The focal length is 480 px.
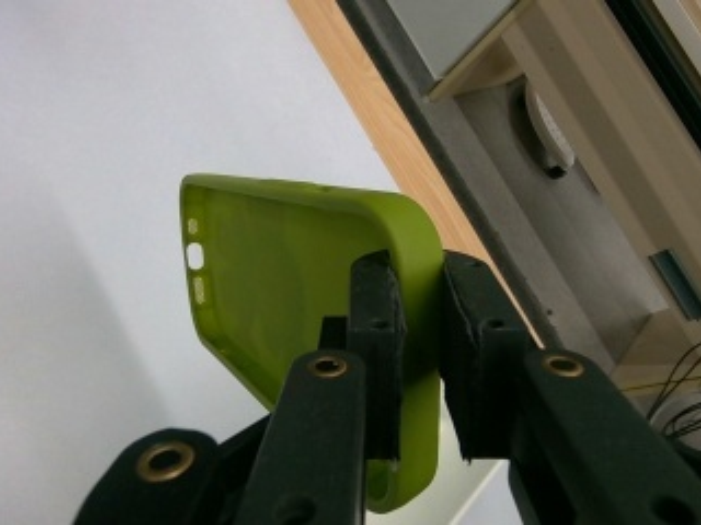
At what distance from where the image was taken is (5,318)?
27.6 centimetres

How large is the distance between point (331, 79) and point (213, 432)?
355 mm

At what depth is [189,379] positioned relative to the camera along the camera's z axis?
0.31m

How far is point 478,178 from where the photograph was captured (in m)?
1.64

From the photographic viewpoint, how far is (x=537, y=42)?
4.391ft

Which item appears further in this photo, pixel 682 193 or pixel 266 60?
pixel 682 193

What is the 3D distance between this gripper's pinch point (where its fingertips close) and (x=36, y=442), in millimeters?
252

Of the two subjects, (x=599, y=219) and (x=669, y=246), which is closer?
(x=669, y=246)

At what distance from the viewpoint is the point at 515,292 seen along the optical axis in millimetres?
1514

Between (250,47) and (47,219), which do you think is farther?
(250,47)

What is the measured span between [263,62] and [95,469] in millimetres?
358

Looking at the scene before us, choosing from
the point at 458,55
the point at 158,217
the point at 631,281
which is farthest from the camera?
the point at 631,281

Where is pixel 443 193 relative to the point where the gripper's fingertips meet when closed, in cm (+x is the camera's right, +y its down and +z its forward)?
(9.3, -8.6, 43.2)

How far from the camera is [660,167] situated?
3.976 feet

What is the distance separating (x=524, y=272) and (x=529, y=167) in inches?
19.45

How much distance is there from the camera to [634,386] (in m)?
1.44

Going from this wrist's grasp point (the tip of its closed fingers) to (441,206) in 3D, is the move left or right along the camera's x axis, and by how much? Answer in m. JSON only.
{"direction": "right", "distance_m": 0.089}

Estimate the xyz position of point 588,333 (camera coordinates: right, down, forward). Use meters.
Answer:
(0.834, 0.250, 1.625)

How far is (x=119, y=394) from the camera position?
0.29 meters

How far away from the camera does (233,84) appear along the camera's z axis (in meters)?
0.42

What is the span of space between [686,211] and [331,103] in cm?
115.8

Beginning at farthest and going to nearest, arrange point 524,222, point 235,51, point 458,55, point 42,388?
point 524,222 → point 458,55 → point 235,51 → point 42,388

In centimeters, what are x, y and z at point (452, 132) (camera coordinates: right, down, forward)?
(36.1, -46.0, 166.1)

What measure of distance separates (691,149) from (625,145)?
156mm

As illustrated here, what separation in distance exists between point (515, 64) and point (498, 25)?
45.8 centimetres

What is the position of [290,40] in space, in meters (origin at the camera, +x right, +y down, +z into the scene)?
(-0.060, -0.224, 0.480)

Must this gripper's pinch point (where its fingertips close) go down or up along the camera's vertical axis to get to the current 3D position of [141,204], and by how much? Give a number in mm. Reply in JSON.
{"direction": "up", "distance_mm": 47}
